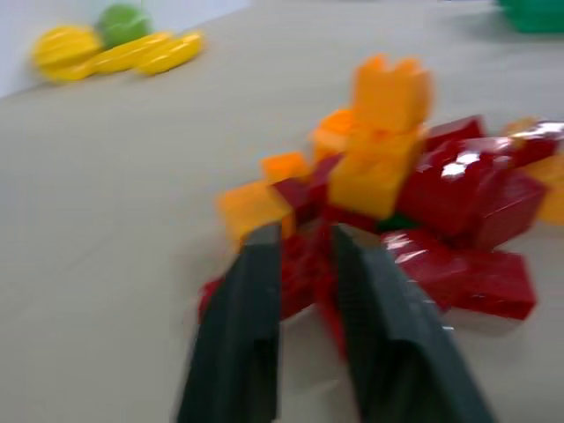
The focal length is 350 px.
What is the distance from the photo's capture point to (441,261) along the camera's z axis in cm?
13.5

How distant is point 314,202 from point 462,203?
7.5 cm

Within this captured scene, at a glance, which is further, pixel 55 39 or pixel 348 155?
pixel 55 39

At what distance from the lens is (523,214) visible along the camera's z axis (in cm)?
16.4

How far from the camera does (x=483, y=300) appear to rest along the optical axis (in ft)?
0.458

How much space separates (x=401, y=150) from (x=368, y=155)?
1.4cm

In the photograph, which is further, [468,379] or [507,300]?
[507,300]

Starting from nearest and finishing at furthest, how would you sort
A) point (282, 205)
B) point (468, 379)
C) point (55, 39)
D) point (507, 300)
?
point (468, 379) → point (507, 300) → point (282, 205) → point (55, 39)

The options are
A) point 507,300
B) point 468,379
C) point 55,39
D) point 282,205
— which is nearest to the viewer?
point 468,379

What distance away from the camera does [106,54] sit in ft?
1.673

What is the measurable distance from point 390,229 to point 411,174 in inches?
1.07

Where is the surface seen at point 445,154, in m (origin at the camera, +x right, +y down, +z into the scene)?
(0.074, -0.026, 0.156)

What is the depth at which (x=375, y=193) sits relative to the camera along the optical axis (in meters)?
0.152

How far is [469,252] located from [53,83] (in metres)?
0.615

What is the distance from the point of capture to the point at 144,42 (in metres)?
0.503

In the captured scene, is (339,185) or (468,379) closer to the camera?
(468,379)

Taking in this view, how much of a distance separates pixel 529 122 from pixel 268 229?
202 mm

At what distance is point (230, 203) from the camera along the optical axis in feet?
0.637

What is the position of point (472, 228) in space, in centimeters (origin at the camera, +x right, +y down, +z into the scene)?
(8.4, 0.7, 15.2)

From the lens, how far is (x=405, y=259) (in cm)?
13.7

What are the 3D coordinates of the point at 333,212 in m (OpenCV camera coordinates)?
(0.025, 0.000, 0.171)

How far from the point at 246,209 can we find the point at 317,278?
58mm

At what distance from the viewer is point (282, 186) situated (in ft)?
0.667
